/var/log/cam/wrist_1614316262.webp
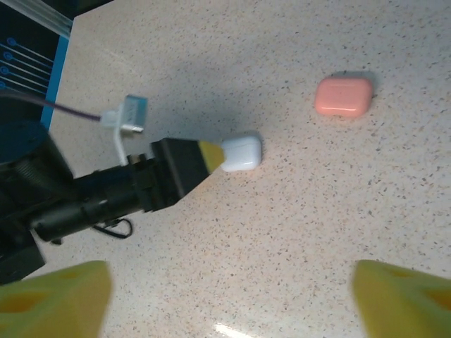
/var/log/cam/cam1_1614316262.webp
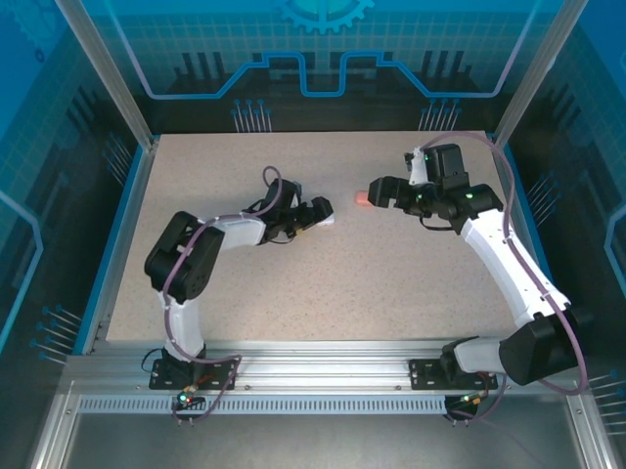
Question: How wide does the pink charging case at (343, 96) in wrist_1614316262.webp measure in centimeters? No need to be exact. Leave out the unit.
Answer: 6

